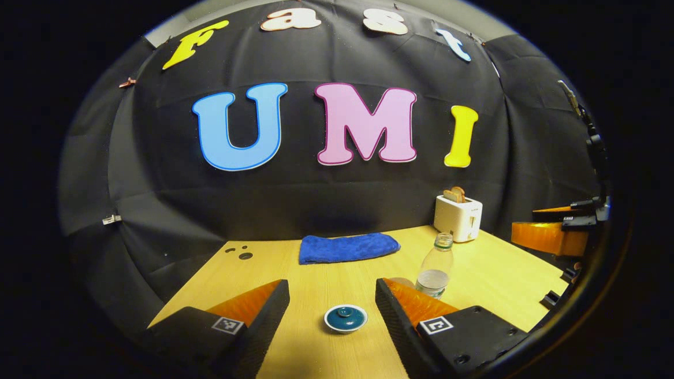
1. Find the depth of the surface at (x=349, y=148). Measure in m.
0.582 m
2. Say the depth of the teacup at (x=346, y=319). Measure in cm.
25.2 cm
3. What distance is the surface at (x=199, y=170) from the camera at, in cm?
51.8 cm
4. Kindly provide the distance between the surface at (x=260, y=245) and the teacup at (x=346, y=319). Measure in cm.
52.4 cm
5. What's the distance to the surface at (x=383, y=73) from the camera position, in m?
0.512 m
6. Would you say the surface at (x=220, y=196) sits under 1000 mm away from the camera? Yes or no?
yes
